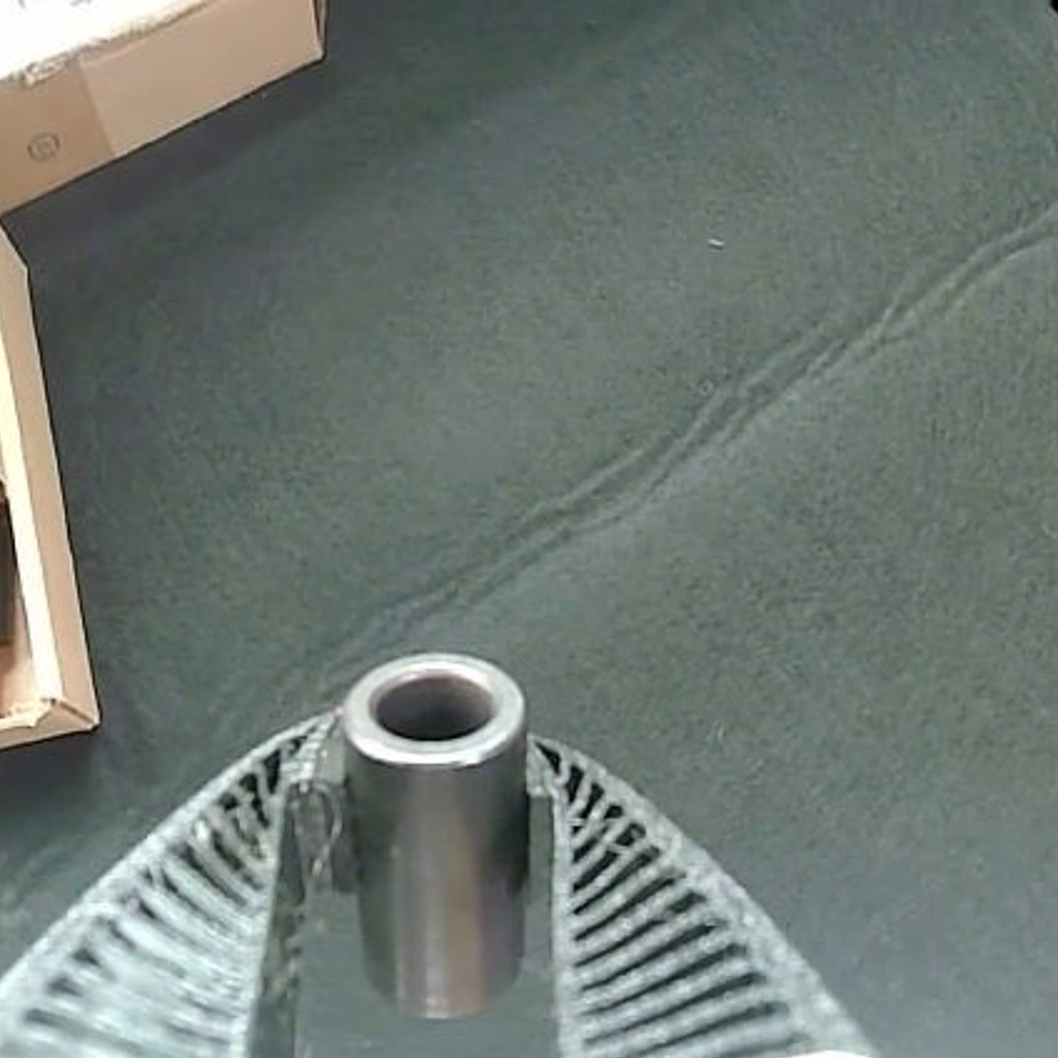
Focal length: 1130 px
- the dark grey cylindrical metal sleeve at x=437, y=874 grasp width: 0.7 inches
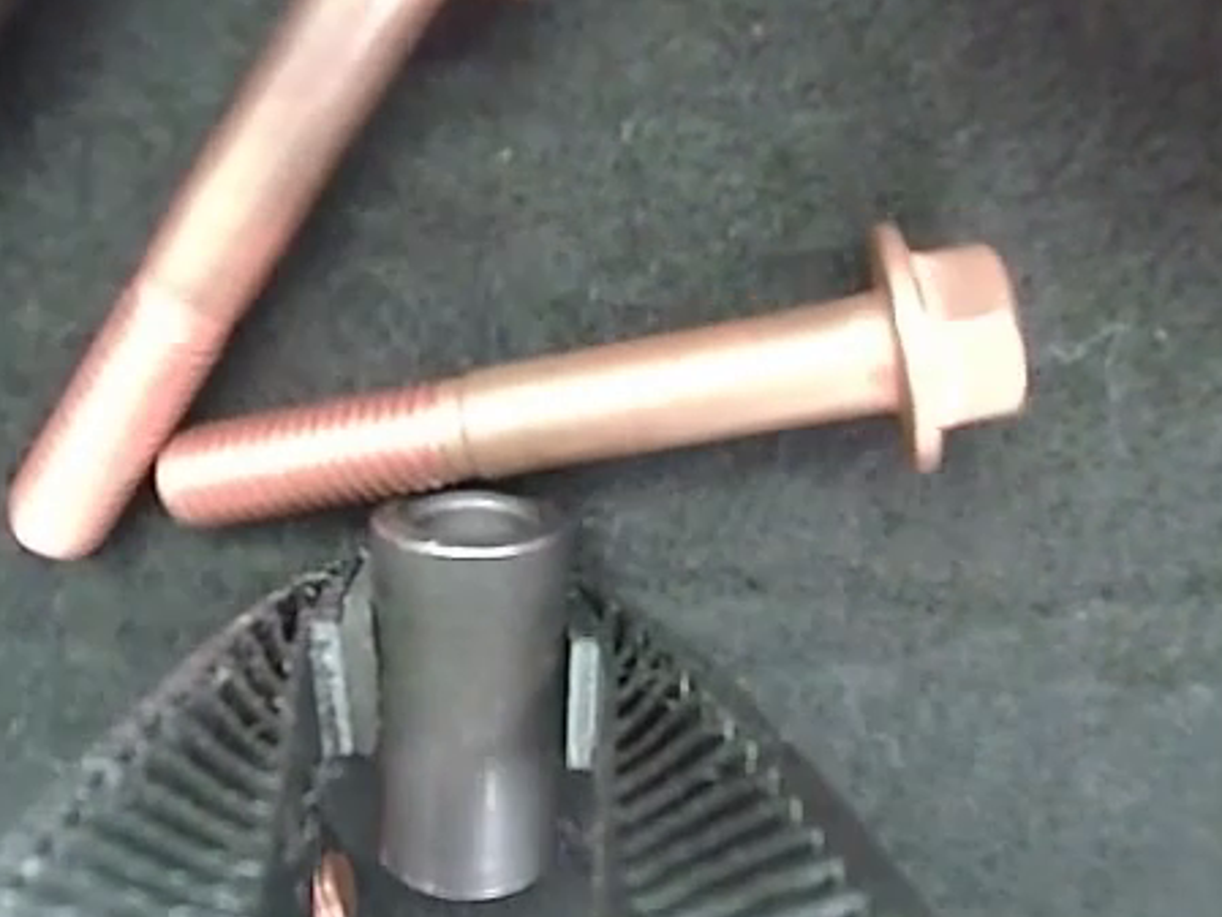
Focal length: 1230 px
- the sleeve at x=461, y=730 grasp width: 0.6 inches
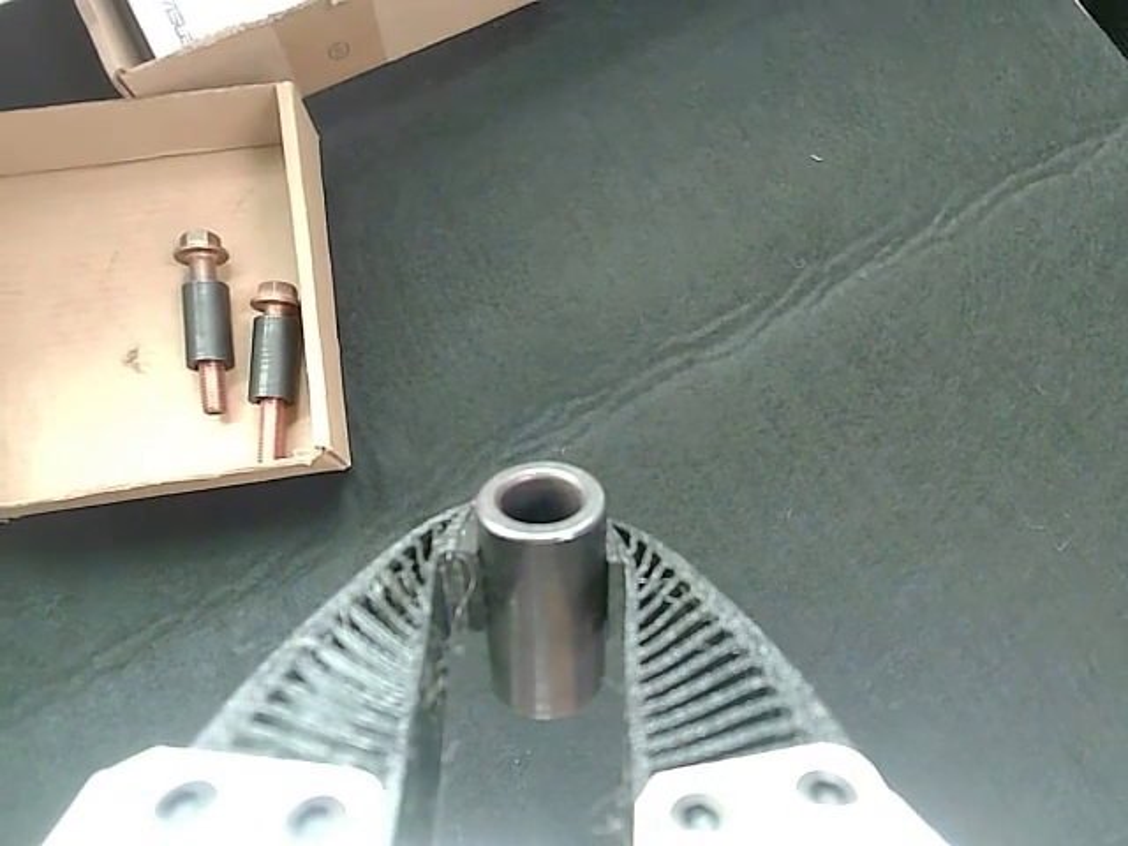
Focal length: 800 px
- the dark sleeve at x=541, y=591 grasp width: 0.7 inches
